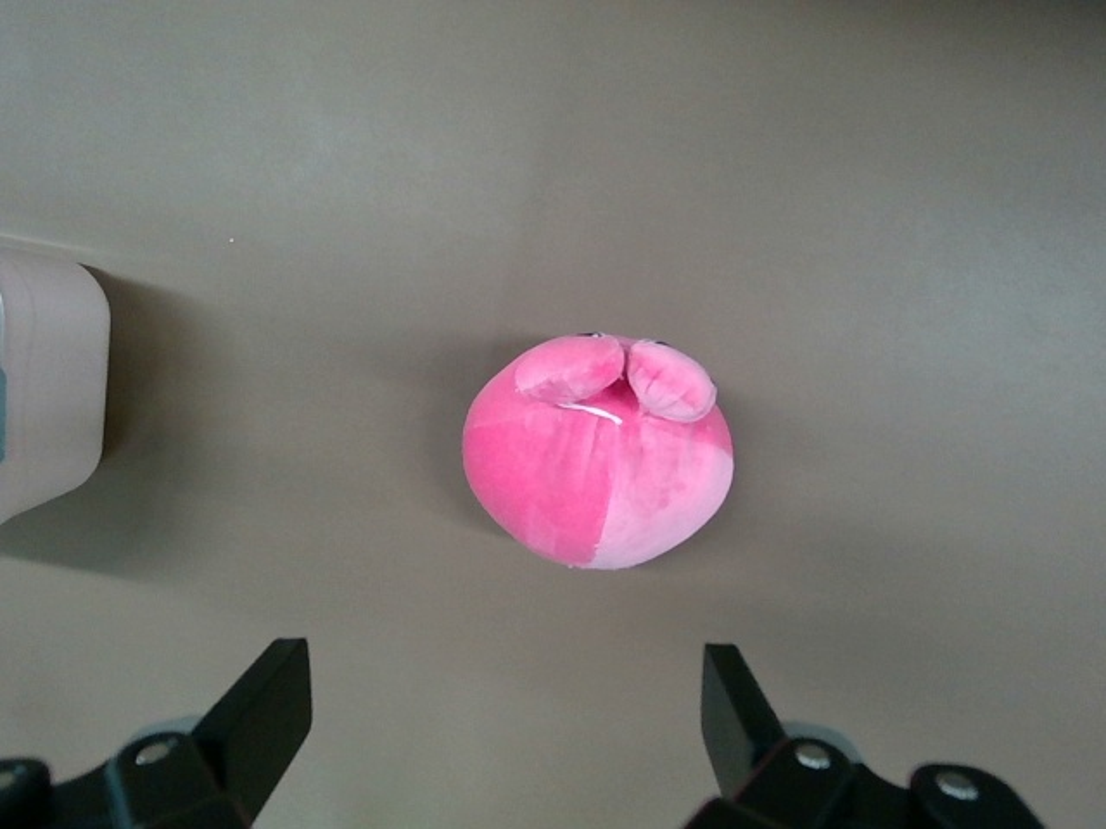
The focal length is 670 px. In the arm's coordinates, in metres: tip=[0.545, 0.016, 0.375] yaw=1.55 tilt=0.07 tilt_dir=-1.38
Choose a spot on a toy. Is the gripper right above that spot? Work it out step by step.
Toy: pixel (598, 455)
Where the gripper would land: (563, 462)
Gap right in the picture ≈ 0.022 m
Gap up in the picture ≈ 0.005 m
Picture right, in the arm's axes = (cos(yaw), sin(yaw)) = (cos(1.55), sin(1.55)) = (0.021, 1.000)
Picture up, in the arm's axes = (-sin(yaw), cos(yaw)) = (-1.000, 0.021)
Move = gap right × picture right + gap up × picture up = 0.022 × (0.021, 1.000) + 0.005 × (-1.000, 0.021) = (-0.005, 0.022) m
Target = tip + move = (0.545, 0.016) + (-0.005, 0.022) = (0.540, 0.038) m
Length of the move = √((-0.005)² + 0.022²) = 0.023 m
Lined up (within 0.02 m)? 0.023 ≥ 0.02, so no
